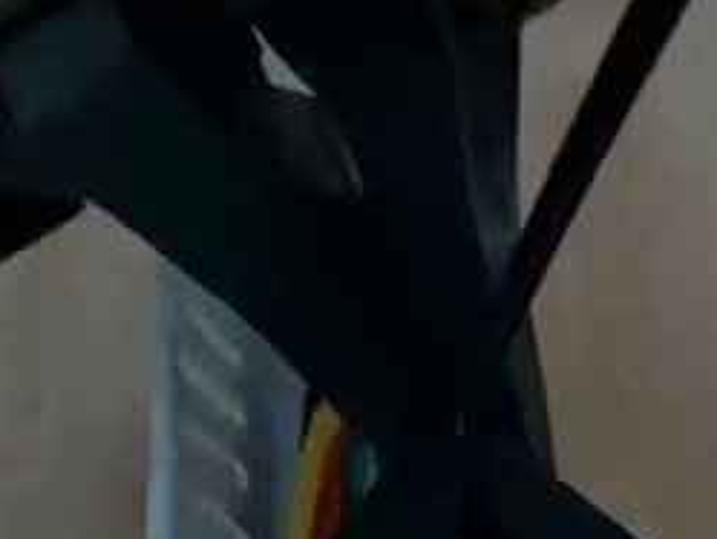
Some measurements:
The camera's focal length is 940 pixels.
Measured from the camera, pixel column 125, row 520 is 20.4cm away.
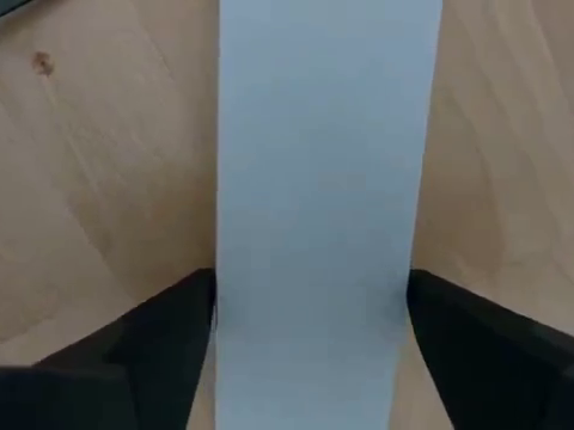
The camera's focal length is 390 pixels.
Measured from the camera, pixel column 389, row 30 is 9.0cm away.
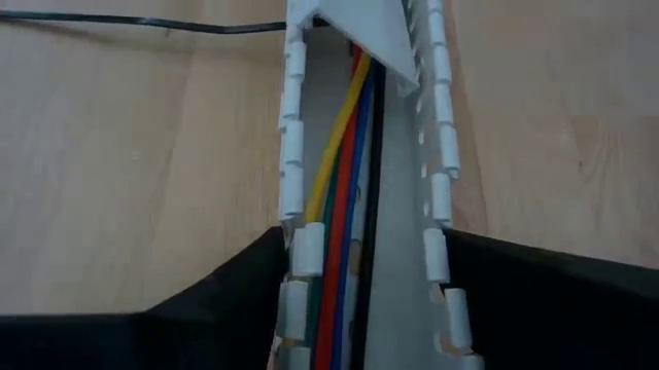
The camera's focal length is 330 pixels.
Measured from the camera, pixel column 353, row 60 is 13.7cm away.
